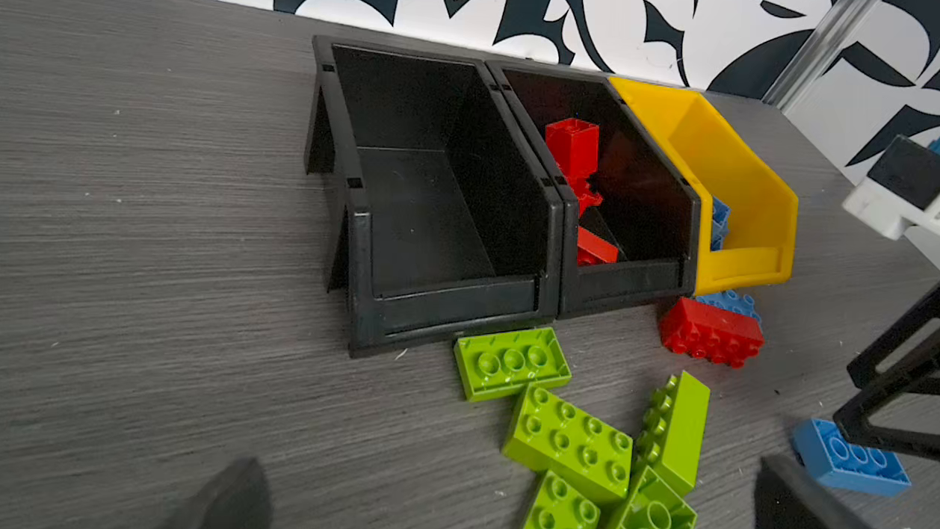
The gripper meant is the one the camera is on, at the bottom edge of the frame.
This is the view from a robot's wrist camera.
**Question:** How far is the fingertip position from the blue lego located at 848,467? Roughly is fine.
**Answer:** The gap from the gripper tips to the blue lego located at 848,467 is around 13 in.

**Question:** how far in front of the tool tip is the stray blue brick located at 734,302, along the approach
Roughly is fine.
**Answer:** Moving straight along its axis, the tool tip reaches the level of the stray blue brick located at 734,302 after 10 in.

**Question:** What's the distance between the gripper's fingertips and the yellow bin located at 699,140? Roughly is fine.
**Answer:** Measured at the fingertips, my distance to the yellow bin is 18 in.

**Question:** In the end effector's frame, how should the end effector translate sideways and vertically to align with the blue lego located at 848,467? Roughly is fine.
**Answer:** The in-plane displacement from the gripper axis to the blue lego located at 848,467 amounts to 9 in to the right and 8 in down.

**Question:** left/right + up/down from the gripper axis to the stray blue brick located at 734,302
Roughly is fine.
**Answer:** To center the stray blue brick located at 734,302 on the tool axis, the gripper moves 7 in to the right and 6 in down.

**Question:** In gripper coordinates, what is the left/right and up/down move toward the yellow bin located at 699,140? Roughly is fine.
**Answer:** The alignment correction needed for the yellow bin located at 699,140 in the gripper frame is 8 in to the right and 3 in down.

